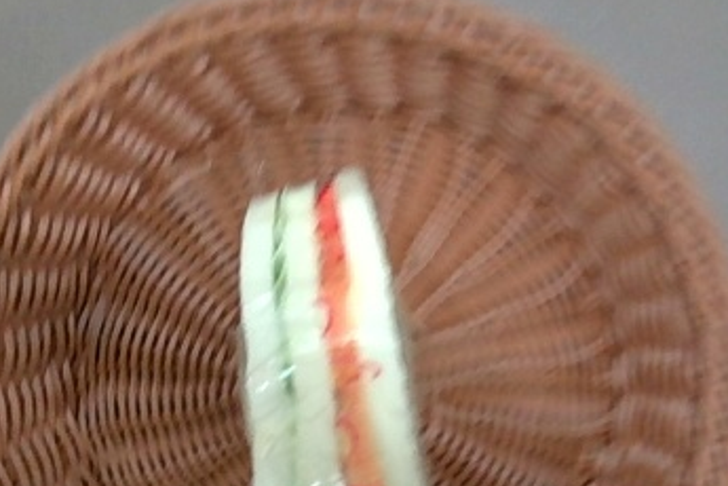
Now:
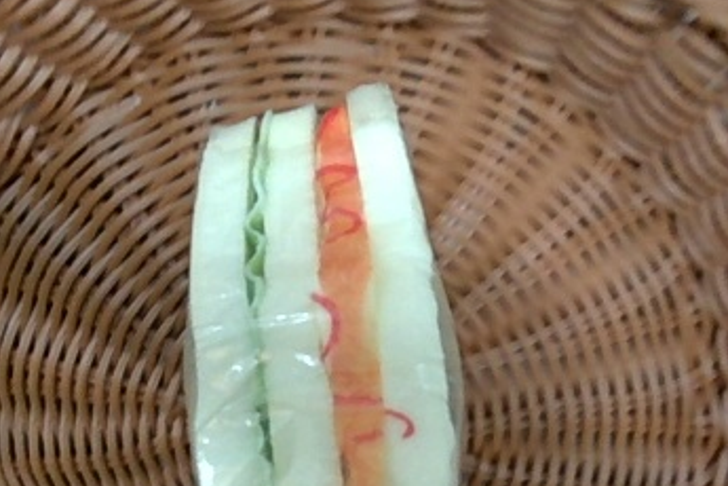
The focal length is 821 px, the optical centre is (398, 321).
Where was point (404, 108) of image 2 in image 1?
[388, 167]
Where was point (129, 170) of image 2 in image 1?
[203, 211]
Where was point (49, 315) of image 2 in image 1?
[145, 313]
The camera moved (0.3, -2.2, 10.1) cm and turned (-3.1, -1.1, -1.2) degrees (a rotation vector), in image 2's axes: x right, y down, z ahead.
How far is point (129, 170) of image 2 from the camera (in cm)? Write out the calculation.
Match in image 1: (203, 211)
Lens distortion: small
Corrected for the turn = (203, 211) rotated by (3.1, 1.1, 1.2) degrees = (221, 162)
Disparity in x = 221 - 129 = 92 px
Pixels from centre = 221 - 398 = -177 px
Depth = (focal length · move right - pixels from centre · move ahead) / disparity = (821 · 0.3 - (-177) · 10.1) / 92 = (246.3 - (-1787.7)) / 92 = 2034 / 92 = 22.1 cm
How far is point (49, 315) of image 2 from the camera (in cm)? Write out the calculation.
Match in image 1: (145, 313)
Lens distortion: small
Corrected for the turn = (145, 313) rotated by (3.1, 1.1, 1.2) degrees = (162, 264)
Disparity in x = 162 - 49 = 113 px
Pixels from centre = 162 - 398 = -236 px
Depth = (focal length · move right - pixels from centre · move ahead) / disparity = (821 · 0.3 - (-236) · 10.1) / 113 = (246.3 - (-2383.6)) / 113 = 2629.9 / 113 = 23.3 cm
